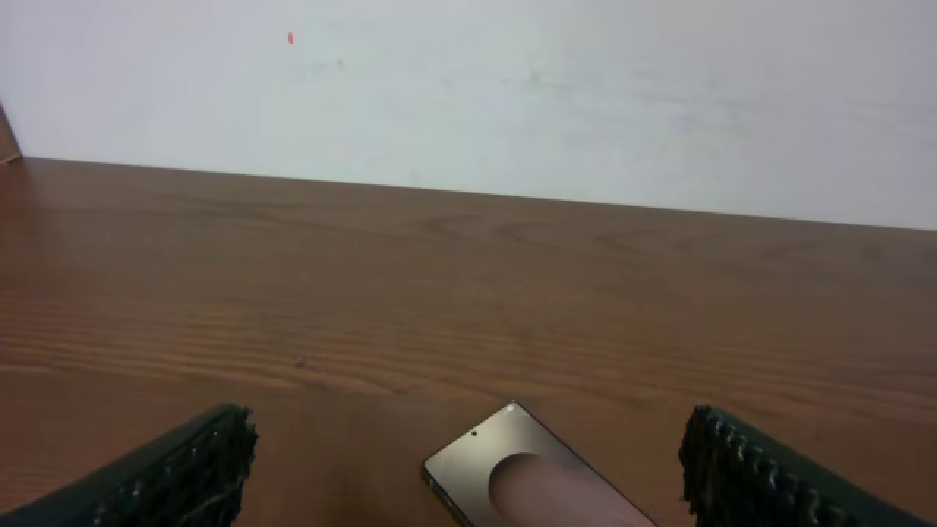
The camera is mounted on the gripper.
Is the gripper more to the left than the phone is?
Yep.
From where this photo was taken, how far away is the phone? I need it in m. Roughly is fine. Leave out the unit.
0.27
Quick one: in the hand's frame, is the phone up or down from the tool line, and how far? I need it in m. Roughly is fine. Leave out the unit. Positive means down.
0.15
